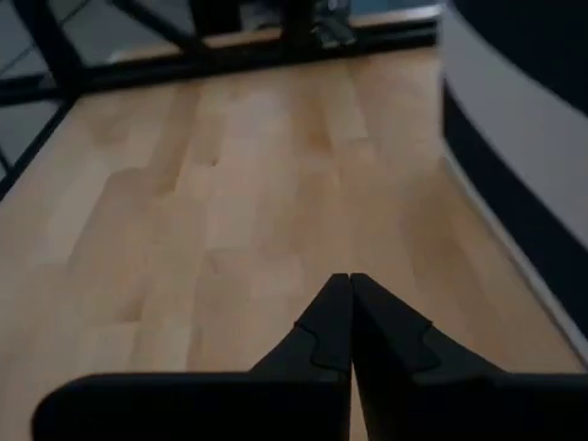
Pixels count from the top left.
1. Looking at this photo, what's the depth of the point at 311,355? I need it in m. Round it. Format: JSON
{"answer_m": 0.06}
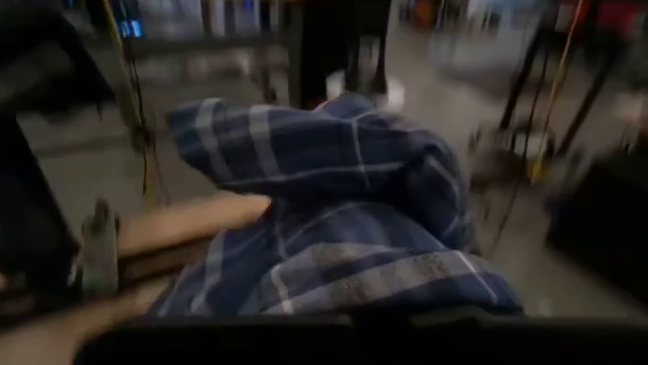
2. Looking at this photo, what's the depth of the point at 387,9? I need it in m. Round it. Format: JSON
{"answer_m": 1.47}
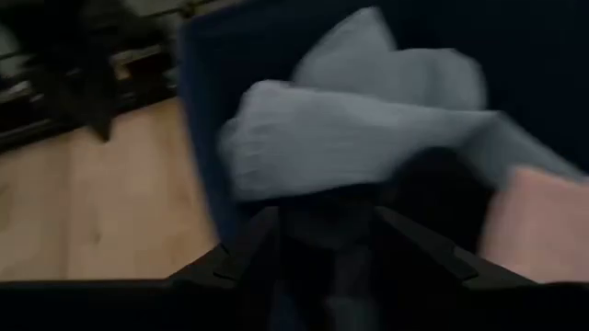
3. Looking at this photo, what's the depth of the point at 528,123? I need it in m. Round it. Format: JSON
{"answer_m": 0.27}
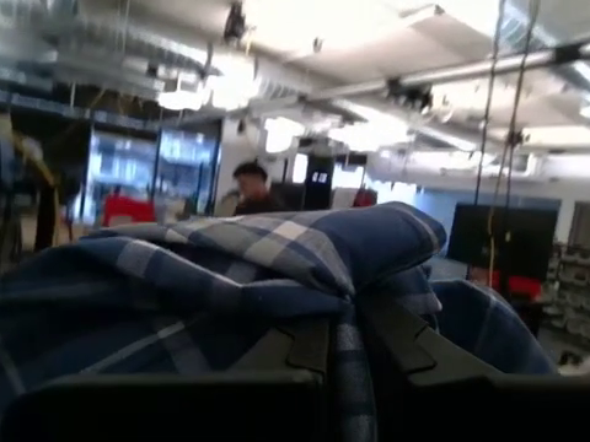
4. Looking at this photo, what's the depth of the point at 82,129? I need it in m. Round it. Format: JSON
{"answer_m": 4.19}
